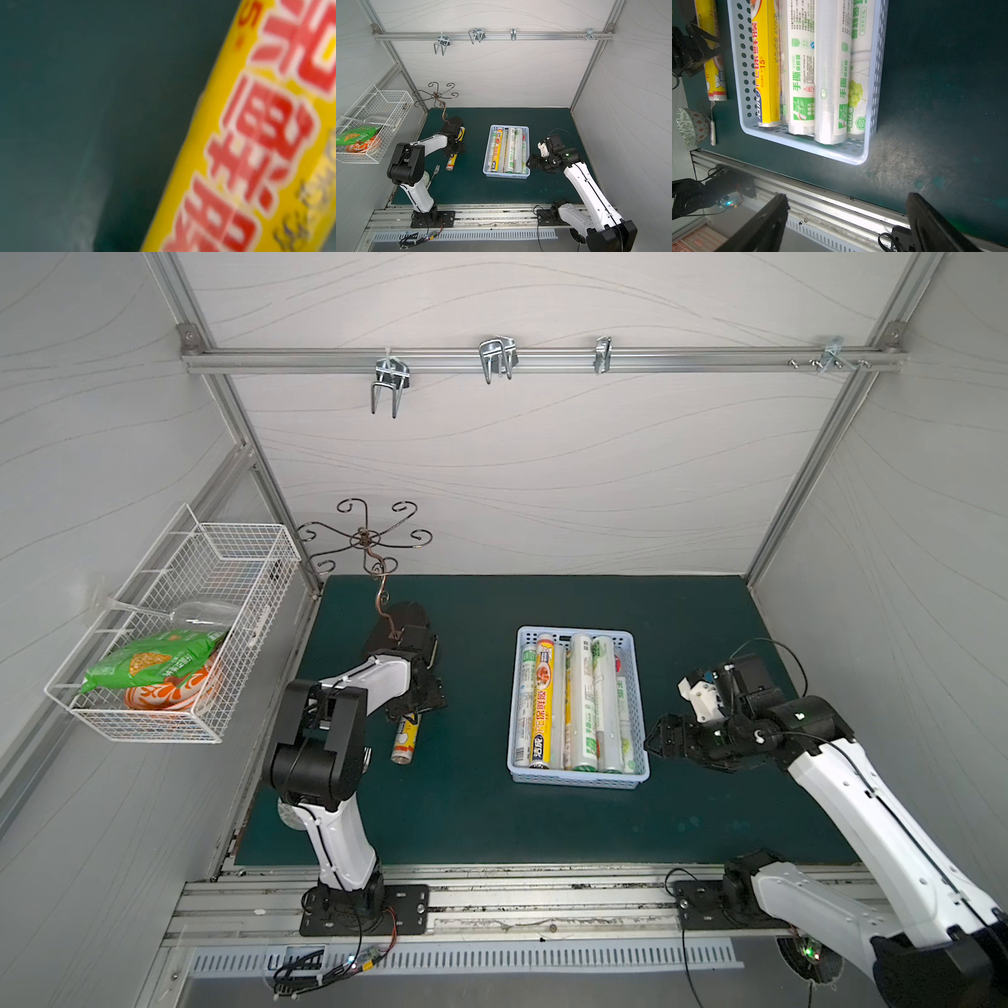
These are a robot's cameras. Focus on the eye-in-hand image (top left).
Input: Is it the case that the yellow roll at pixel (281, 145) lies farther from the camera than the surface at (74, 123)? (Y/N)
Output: N
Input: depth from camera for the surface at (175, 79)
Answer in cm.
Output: 8.6 centimetres from the camera.
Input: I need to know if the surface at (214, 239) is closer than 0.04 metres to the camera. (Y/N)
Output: N
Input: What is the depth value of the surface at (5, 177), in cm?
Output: Depth: 10.3 centimetres.
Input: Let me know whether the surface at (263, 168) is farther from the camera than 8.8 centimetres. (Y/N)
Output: N
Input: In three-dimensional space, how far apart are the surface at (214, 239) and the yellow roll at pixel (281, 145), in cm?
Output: Estimated: 2.5 centimetres.
